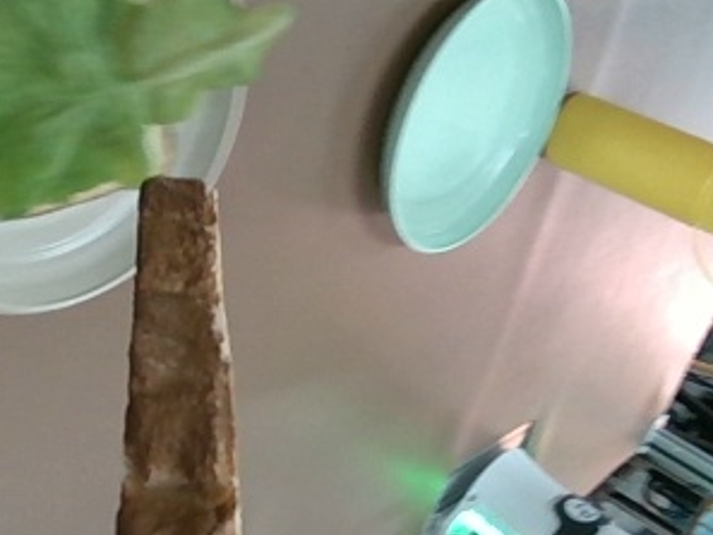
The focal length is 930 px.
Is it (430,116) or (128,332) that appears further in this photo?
(430,116)

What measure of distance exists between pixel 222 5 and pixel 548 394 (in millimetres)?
840

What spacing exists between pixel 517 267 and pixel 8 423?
560mm

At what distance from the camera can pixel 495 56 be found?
2.306 feet

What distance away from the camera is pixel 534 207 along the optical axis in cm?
88.9

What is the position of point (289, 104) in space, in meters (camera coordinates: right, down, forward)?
(-0.041, -0.095, 0.563)

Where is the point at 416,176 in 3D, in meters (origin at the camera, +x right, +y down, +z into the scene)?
(0.041, -0.064, 0.696)

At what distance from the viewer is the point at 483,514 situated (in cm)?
106.3

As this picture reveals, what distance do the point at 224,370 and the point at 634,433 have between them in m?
1.596

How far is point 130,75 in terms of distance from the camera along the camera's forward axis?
0.417m

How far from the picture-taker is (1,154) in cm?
38.6

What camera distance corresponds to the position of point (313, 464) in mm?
790

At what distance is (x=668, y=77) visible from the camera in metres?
0.992

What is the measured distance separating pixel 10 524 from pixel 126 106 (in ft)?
0.883

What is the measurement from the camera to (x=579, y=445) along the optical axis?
1.405 meters

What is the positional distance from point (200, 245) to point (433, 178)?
1.819 feet

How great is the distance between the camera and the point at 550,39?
0.724 meters

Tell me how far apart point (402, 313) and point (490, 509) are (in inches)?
15.21

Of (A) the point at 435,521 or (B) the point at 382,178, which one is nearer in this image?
(B) the point at 382,178

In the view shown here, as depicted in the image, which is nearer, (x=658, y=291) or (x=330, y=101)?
(x=330, y=101)

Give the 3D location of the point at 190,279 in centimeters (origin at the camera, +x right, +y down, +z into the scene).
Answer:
(-2.9, 0.2, 16.2)

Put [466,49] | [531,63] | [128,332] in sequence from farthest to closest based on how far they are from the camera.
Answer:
[531,63], [466,49], [128,332]

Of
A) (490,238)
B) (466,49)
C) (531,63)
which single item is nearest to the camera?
(466,49)
